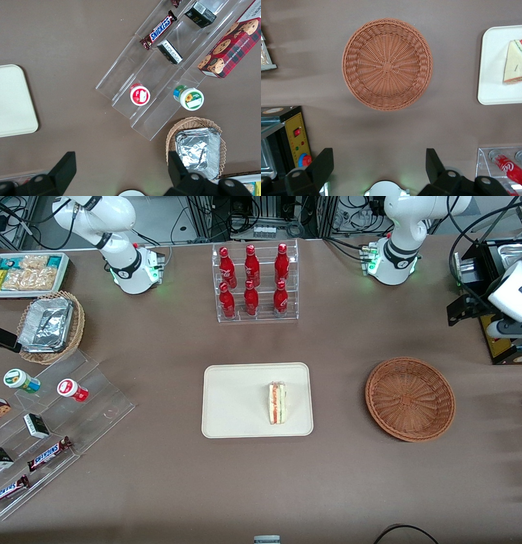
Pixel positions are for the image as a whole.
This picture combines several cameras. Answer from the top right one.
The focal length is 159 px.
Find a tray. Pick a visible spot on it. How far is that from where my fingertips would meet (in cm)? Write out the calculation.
Where the fingertips would meet: pixel (380, 150), depth ≈ 16.3 cm
Tray: pixel (492, 65), depth ≈ 55.2 cm
Forward = object depth - fingertip depth = 55.2 - 16.3 = 38.9 cm
Right of the fingertips ≈ 36.2 cm
Down from the fingertips ≈ -17.2 cm
Total distance = √(forward² + right² + down²) = √(38.9² + 36.2² + (-17.2)²) = 55.9 cm
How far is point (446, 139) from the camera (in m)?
0.637
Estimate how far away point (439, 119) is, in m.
0.615
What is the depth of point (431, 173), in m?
0.124
